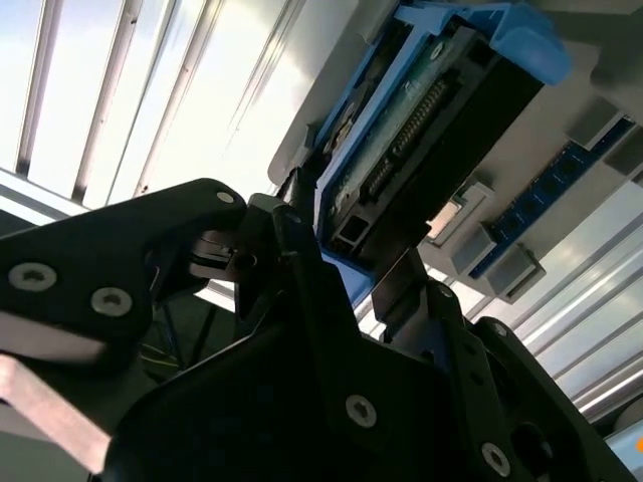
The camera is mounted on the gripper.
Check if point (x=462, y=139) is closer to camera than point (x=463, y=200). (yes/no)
Yes

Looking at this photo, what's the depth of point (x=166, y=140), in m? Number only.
0.269

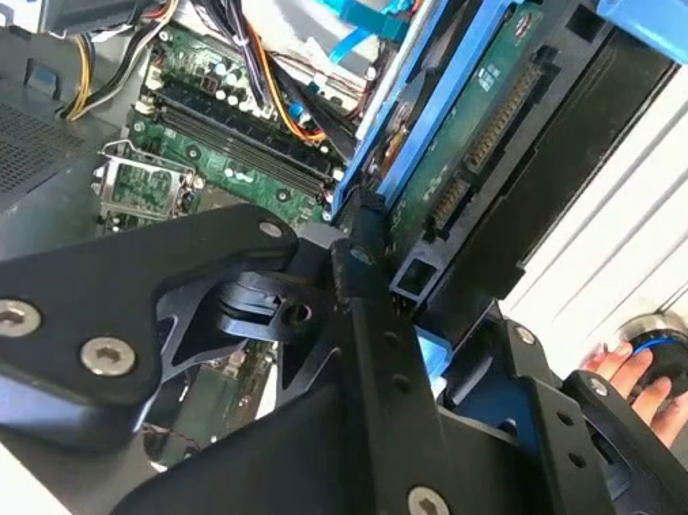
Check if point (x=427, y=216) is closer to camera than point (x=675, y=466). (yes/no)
No

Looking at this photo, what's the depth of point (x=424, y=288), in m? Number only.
0.127

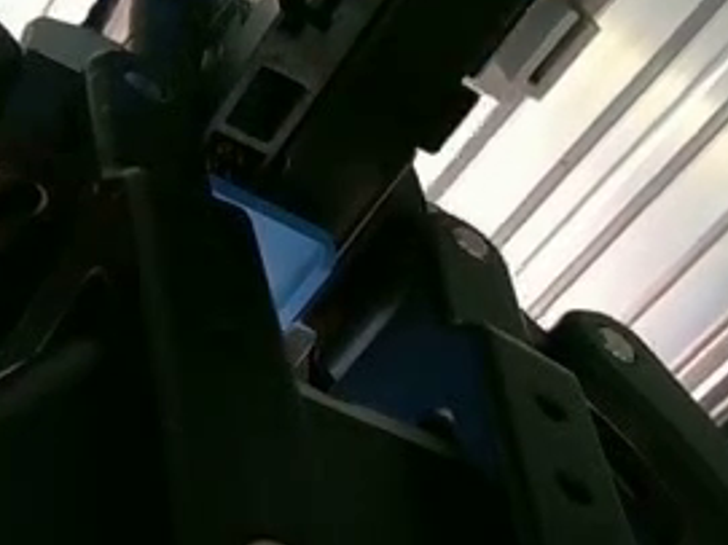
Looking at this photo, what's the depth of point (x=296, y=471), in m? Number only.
0.080

